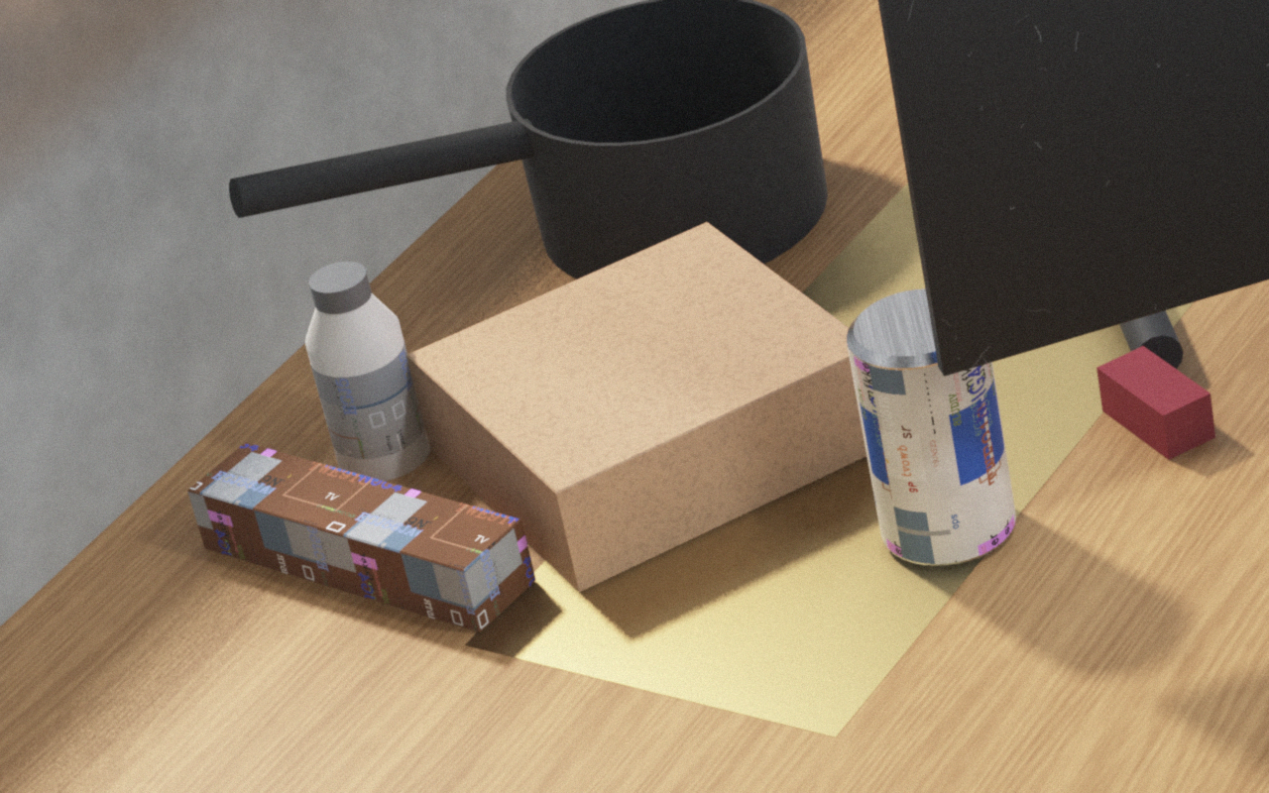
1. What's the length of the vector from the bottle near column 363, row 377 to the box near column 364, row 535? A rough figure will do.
About 0.1 metres
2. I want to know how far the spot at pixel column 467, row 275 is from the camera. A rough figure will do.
About 2.1 metres
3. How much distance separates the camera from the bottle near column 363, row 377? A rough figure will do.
About 1.9 metres
